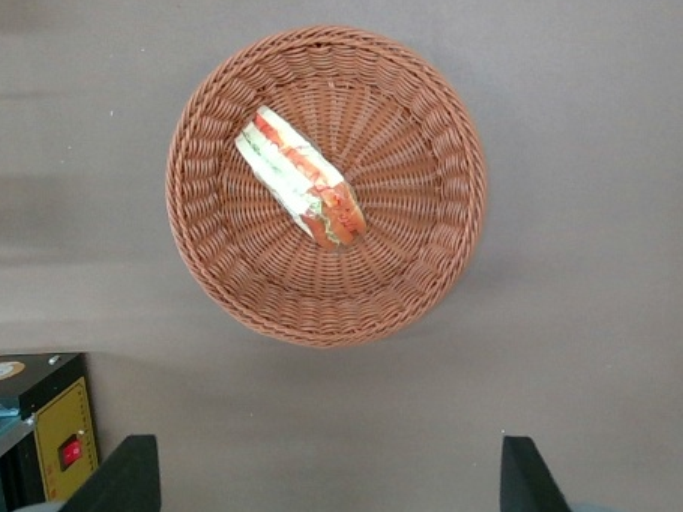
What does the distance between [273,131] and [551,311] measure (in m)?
0.34

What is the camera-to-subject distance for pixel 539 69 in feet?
1.82

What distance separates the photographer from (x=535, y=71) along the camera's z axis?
554mm

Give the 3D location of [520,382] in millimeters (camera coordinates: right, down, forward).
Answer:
(192, 136, 614)

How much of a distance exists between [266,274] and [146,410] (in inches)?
8.33

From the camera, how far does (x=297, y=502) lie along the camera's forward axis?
0.66 meters

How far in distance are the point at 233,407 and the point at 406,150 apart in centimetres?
33.2

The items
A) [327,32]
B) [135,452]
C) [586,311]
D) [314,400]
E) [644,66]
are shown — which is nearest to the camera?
[135,452]

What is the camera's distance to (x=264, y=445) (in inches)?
25.52

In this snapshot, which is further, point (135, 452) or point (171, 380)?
point (171, 380)

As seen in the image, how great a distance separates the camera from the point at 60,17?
0.58 m

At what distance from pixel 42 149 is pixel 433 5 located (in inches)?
16.23

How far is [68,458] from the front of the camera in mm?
588

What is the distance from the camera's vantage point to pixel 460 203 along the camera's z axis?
0.54 m

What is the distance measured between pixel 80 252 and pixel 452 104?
0.41 meters

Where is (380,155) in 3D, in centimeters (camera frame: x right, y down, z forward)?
(3.9, -9.8, 56.8)

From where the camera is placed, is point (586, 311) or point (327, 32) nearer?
point (327, 32)

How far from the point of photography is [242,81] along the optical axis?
539 mm

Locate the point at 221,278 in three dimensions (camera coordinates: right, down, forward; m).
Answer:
(-0.114, 0.022, 0.565)

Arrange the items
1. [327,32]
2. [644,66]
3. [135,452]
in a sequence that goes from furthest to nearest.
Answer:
[644,66]
[327,32]
[135,452]

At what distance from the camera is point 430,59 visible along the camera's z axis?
559 mm

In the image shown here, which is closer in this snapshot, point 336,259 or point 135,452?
point 135,452

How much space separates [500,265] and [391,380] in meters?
0.17
